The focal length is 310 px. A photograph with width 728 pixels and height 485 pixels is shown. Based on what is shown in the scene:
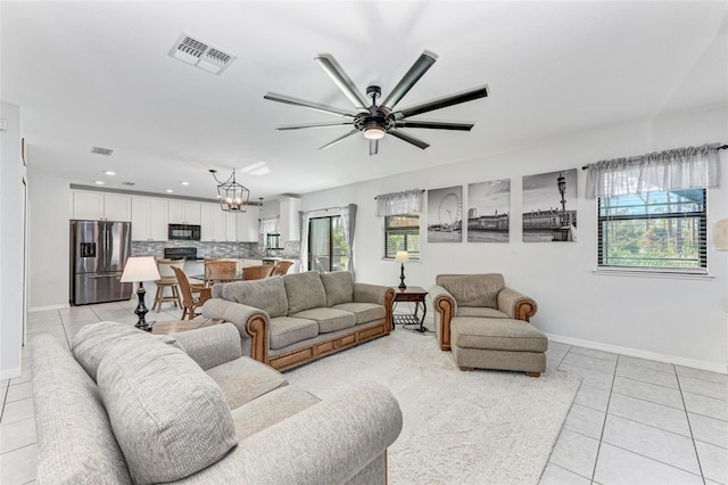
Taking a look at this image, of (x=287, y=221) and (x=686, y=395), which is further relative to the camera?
(x=287, y=221)

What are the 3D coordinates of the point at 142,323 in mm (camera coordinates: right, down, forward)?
(-1834, 674, 2535)

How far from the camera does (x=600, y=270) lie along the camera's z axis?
3615 millimetres

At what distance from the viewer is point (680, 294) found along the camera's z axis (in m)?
3.16

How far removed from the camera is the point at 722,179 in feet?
9.75

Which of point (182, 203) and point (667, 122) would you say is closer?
point (667, 122)

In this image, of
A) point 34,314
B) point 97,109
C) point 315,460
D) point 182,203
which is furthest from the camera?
point 182,203

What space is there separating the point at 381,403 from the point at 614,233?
3796 mm

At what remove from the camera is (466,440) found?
196cm

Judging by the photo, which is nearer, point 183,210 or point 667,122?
point 667,122

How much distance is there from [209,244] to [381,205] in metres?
5.44

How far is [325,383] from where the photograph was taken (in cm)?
275

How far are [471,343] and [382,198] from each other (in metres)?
3.58

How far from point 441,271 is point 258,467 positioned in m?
4.57

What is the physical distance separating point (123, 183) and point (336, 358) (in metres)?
6.23

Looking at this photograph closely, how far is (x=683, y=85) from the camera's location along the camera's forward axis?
263 cm

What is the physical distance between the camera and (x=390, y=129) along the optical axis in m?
2.57

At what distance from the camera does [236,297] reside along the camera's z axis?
310 cm

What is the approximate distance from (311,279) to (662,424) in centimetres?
336

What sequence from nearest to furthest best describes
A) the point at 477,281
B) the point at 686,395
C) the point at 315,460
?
the point at 315,460, the point at 686,395, the point at 477,281

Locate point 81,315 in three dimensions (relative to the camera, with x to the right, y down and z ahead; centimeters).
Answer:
(-491, 127, 531)

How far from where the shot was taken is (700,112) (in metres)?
3.08

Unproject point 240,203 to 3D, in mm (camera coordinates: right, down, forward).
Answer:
(-2140, -680, 5301)
